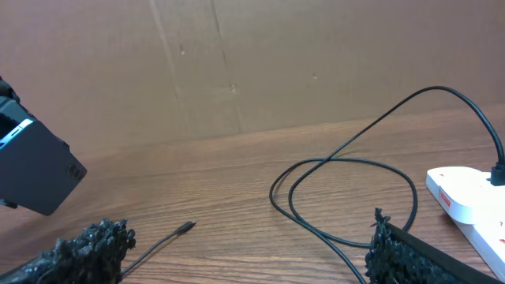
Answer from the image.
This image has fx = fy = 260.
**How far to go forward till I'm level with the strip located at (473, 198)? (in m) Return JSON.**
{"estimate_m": 0.14}

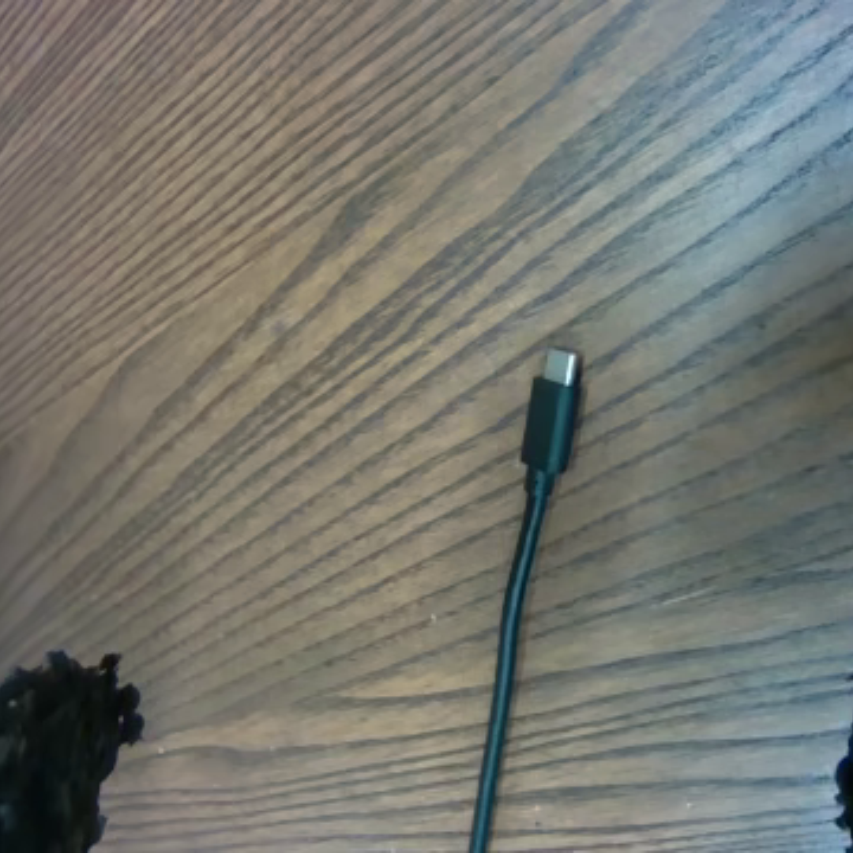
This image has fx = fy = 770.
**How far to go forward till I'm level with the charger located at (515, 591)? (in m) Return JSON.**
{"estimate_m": 0.08}

